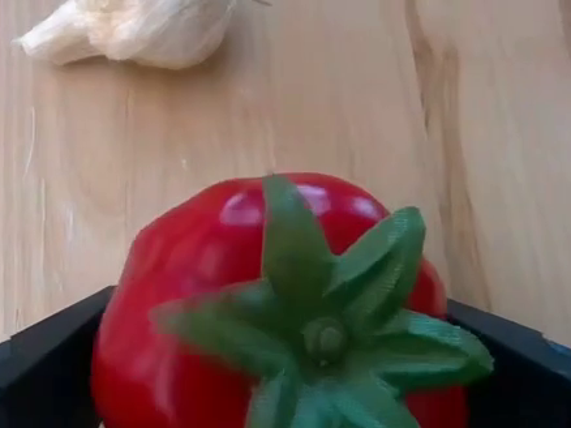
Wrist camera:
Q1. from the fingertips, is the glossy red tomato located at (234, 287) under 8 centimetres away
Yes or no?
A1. Yes

